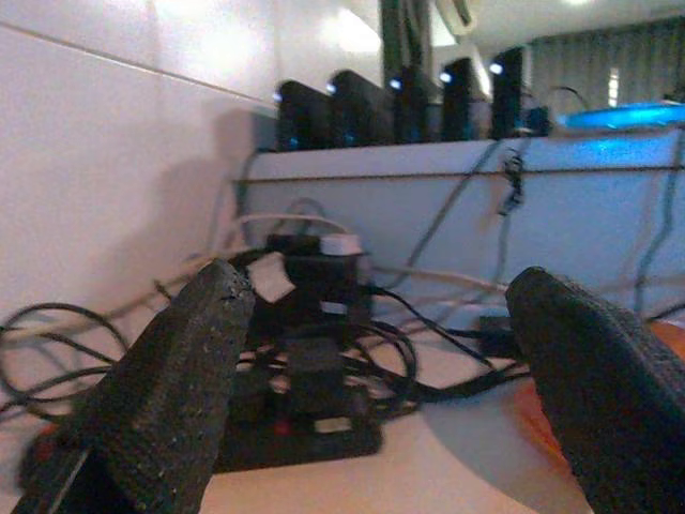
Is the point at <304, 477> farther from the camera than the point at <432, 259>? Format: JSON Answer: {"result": false}
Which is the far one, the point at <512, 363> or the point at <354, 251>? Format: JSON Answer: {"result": "point at <354, 251>"}
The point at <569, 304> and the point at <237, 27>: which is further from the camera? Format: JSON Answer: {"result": "point at <237, 27>"}
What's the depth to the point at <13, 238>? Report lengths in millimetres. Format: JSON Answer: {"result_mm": 361}
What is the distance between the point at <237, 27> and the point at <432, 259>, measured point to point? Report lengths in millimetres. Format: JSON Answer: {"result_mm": 435}
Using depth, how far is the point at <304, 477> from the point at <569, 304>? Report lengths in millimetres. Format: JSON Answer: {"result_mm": 265}
